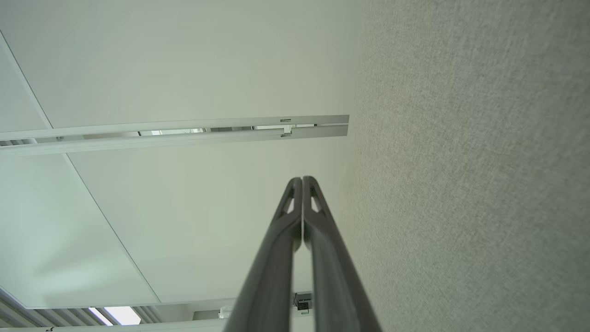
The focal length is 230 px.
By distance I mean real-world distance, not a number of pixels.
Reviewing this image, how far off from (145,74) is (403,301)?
0.815 m

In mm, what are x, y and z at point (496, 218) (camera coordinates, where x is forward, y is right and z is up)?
(137, 125, -33)

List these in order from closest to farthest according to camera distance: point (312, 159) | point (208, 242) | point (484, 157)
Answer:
point (484, 157) < point (312, 159) < point (208, 242)

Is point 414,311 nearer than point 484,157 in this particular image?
No

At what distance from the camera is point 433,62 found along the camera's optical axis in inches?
7.15

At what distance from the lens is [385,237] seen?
11.09 inches

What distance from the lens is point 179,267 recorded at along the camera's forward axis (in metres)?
1.125

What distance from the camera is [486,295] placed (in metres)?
0.147

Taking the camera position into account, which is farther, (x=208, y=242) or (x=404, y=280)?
(x=208, y=242)

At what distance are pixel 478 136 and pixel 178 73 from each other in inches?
29.23

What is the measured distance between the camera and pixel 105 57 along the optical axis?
0.632 metres

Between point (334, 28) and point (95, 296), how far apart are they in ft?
5.751

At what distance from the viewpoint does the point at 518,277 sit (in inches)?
4.96

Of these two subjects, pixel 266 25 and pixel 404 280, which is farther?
pixel 266 25

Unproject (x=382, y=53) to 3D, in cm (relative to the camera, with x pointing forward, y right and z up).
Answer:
(27.3, 10.7, 13.6)

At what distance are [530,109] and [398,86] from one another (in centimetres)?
13.6

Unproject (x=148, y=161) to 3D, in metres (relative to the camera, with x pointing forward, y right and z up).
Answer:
(0.809, -0.525, 0.016)

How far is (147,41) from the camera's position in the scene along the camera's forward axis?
61.8 cm

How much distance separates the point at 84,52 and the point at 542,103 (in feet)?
3.064

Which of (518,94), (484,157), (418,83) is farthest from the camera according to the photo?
(418,83)

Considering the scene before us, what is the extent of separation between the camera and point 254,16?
1.976 feet

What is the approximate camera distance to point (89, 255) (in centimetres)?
103.2

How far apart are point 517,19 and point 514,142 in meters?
0.067
